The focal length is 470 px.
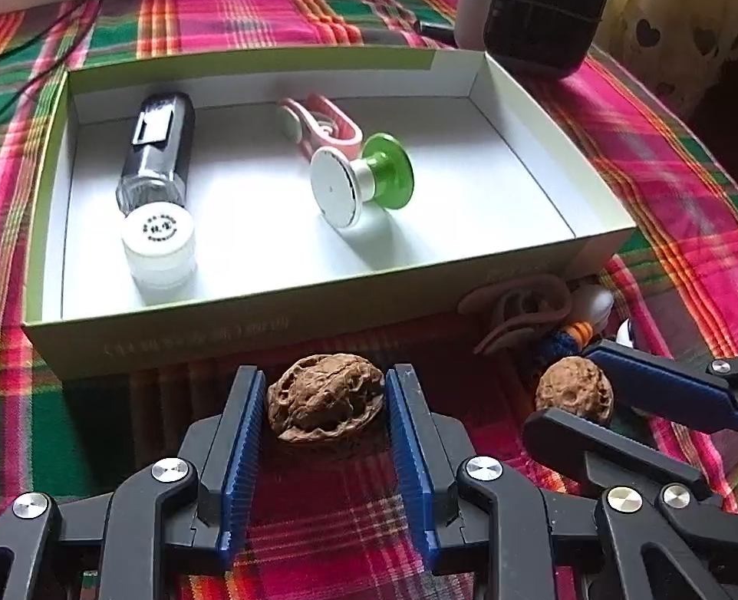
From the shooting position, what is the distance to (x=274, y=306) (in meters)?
0.136

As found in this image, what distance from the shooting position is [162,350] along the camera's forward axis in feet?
0.445

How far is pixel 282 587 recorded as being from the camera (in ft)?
0.385

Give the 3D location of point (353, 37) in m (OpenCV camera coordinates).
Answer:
(-0.008, -0.185, 0.300)

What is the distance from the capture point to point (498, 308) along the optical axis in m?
0.175

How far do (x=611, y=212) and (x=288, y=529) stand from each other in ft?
0.621

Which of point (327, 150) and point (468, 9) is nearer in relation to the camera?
point (327, 150)

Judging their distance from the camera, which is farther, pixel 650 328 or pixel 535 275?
pixel 650 328

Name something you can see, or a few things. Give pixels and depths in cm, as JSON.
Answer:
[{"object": "wrinkled brown walnut", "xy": [325, 407], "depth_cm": 10.4}, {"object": "pink clip", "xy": [325, 121], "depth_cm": 21.5}, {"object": "white jar", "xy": [160, 240], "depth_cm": 15.0}, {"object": "black bottle", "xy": [156, 152], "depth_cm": 16.8}, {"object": "green spool", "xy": [364, 186], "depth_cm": 18.1}, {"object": "green-rimmed shallow box", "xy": [248, 336], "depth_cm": 14.6}]

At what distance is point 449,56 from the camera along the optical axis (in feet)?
0.814

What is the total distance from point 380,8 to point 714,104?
894 millimetres

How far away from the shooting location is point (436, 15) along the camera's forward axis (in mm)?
375

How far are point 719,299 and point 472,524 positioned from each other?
0.845 feet

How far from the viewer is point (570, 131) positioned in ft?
0.965

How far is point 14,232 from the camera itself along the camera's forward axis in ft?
0.517

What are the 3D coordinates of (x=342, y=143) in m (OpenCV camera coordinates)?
(-0.011, -0.068, 0.200)

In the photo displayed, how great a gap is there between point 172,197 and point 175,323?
0.225 ft

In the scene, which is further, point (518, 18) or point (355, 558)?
point (518, 18)
